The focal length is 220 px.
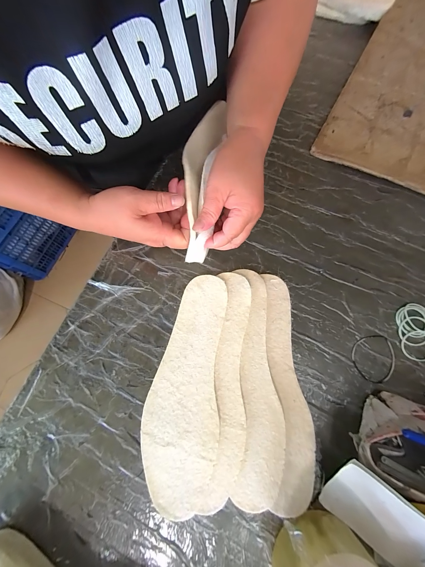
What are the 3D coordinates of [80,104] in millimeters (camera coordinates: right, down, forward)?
(-114, -154, 188)

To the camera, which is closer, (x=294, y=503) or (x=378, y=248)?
(x=294, y=503)

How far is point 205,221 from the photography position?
24.7cm

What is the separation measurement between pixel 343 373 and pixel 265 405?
0.117m

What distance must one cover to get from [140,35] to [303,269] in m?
0.305

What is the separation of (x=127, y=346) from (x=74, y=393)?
0.086 metres

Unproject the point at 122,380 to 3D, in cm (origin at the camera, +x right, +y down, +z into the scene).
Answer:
(-12.0, 12.9, 29.0)

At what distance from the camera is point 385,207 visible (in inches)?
14.09

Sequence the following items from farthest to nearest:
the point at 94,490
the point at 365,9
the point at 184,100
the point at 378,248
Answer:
the point at 365,9 > the point at 378,248 > the point at 94,490 > the point at 184,100

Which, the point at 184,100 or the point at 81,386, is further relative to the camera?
the point at 81,386

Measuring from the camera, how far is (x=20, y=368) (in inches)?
42.07

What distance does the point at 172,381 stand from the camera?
28.0 cm

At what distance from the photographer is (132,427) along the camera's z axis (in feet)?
0.899

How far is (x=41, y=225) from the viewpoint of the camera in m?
1.026

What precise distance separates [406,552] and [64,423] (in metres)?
0.386

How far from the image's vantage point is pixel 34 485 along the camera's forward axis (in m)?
0.257

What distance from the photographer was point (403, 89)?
389 mm

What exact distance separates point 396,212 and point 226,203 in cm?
30.6

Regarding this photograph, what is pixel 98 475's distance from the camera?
0.260 meters

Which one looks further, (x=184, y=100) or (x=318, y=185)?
(x=318, y=185)

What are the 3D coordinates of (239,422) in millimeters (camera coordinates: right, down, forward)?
(32, 165, 259)

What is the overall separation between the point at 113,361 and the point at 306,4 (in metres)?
0.478

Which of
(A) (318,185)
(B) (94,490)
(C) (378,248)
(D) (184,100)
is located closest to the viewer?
(D) (184,100)
